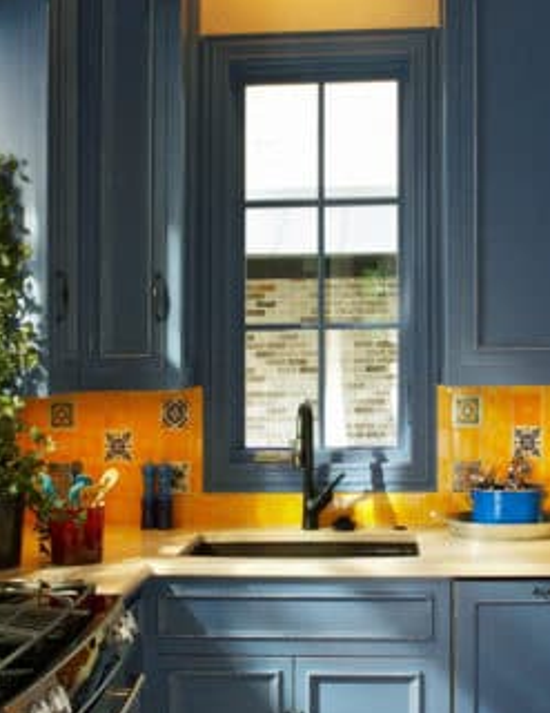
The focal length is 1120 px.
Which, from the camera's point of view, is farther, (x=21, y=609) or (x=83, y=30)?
(x=83, y=30)

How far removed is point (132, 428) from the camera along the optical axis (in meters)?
3.50

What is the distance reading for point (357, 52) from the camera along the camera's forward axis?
3512mm

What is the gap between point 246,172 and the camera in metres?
3.56

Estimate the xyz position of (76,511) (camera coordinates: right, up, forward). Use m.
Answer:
(-0.51, -0.40, 2.87)

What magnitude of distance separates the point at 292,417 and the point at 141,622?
0.92 meters

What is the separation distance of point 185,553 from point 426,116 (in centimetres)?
153

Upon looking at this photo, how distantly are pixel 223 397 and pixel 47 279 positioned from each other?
0.84 meters

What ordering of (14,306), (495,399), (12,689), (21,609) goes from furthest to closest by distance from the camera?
1. (495,399)
2. (14,306)
3. (21,609)
4. (12,689)

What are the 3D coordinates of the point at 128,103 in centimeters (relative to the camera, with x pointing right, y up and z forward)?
(-42, 72, 318)

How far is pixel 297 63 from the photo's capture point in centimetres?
353

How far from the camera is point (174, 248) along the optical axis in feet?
10.4

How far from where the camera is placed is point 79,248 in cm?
310

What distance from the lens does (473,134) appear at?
3.17m

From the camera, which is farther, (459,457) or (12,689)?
(459,457)

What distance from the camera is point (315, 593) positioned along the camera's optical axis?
2.88 metres

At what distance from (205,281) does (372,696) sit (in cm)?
136

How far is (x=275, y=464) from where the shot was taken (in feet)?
11.5

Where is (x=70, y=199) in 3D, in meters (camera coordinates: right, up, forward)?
(-0.56, 0.43, 3.04)

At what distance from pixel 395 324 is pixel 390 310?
0.15ft

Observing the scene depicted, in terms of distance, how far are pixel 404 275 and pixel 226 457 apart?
800 millimetres

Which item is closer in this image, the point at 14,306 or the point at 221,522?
the point at 14,306

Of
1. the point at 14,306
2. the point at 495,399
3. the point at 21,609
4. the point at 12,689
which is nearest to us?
the point at 12,689
